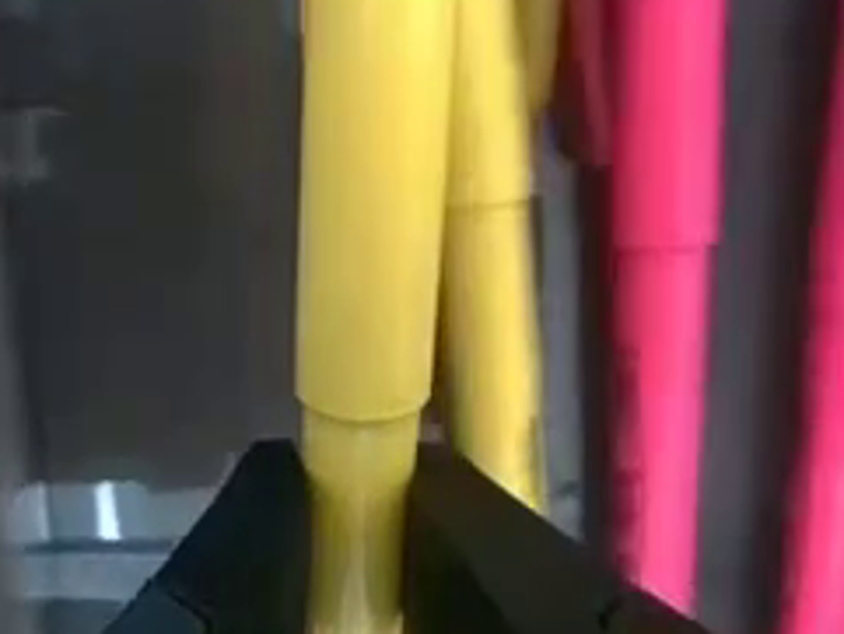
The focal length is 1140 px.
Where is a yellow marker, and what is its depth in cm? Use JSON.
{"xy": [379, 54], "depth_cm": 7.7}
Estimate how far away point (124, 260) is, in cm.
13.0
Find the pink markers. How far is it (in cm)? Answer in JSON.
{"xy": [663, 159], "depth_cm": 13.0}
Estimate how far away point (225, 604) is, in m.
0.07
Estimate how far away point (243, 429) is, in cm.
13.6
